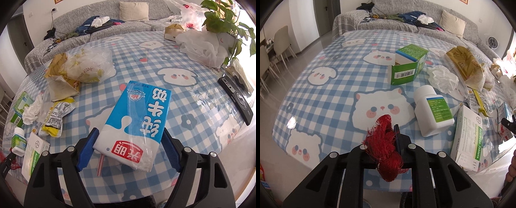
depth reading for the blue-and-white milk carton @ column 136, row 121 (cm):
10.6
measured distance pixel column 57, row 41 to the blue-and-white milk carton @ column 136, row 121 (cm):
157.7
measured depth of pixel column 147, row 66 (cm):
23.6
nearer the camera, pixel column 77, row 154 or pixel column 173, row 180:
pixel column 77, row 154
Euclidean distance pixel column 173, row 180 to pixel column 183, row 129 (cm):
8.0
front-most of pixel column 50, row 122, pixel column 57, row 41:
pixel column 50, row 122
